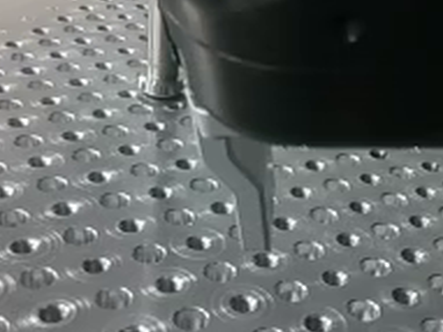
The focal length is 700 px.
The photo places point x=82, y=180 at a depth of 22.7 cm.
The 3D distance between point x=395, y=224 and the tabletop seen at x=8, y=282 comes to 11.2 cm.
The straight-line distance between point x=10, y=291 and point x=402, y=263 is 10.5 cm.
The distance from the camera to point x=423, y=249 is 20.6 cm.
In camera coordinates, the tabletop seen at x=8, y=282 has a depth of 18.4 cm.
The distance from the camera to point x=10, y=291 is 18.1 cm.
